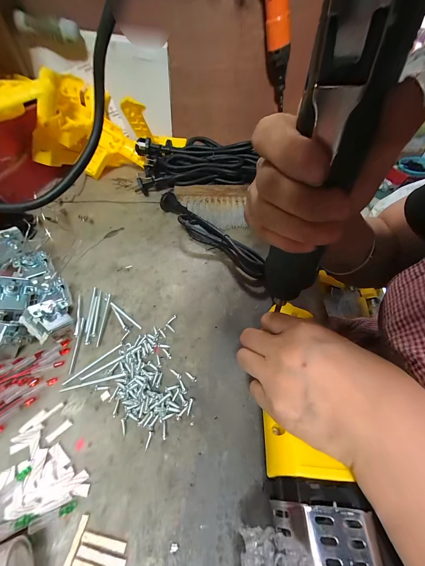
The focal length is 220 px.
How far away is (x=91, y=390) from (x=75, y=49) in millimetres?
573

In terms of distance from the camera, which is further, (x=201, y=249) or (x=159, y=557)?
(x=201, y=249)

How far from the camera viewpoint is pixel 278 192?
12.1 cm

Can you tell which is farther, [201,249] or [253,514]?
[201,249]

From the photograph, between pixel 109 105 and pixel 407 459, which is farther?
pixel 109 105

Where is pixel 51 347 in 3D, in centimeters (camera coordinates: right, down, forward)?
(-17.0, 6.8, 22.8)

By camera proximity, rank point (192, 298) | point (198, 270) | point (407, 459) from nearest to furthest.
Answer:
point (407, 459) → point (192, 298) → point (198, 270)

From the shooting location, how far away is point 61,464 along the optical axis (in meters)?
0.170

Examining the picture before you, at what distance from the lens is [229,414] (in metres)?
0.195

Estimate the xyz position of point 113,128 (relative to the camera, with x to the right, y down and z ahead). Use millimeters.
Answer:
(-208, -326, 454)

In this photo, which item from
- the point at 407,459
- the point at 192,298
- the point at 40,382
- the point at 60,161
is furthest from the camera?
the point at 60,161

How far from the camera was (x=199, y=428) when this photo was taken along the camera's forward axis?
0.188 meters

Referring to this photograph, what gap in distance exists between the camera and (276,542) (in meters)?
0.118

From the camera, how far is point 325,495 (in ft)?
0.412

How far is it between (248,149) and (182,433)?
0.458 metres

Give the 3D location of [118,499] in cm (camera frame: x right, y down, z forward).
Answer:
(-6.9, 16.1, 16.0)

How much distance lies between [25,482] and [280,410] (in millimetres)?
196

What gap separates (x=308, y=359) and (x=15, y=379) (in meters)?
0.261

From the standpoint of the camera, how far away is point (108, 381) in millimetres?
210

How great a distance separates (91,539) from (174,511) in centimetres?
5.6

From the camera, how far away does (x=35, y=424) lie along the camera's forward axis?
0.602 feet

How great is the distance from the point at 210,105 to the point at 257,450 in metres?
0.611

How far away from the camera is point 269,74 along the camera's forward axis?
1.455ft
